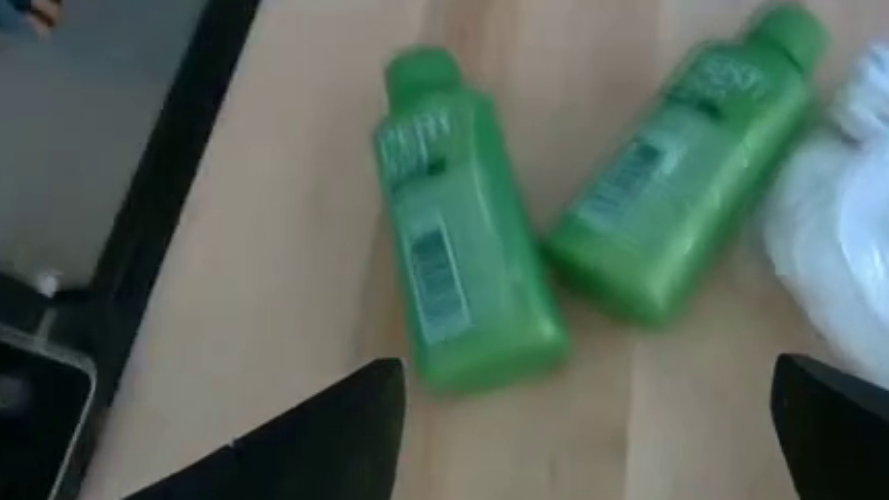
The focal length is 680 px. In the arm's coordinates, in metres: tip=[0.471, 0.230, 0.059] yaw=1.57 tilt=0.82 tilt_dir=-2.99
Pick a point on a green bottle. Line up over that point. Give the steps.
Green bottle: at (648, 224)
Where the gripper would land: (625, 461)
Error right in the image ≈ 0.010 m
Error up in the image ≈ 0.050 m
Image right, in the arm's axes = (cos(yaw), sin(yaw)) = (cos(1.57), sin(1.57)) = (0.001, 1.000)
Image up, in the arm's axes = (-sin(yaw), cos(yaw)) = (-1.000, 0.001)
Move = error right × image right + error up × image up = 0.010 × (0.001, 1.000) + 0.050 × (-1.000, 0.001) = (-0.050, 0.010) m
Goal = tip + move = (0.471, 0.230) + (-0.050, 0.010) = (0.421, 0.240) m
Length of the move = √((-0.050)² + 0.010²) = 0.051 m
Lined up already (within 0.02 m)? 0.051 ≥ 0.02, so no
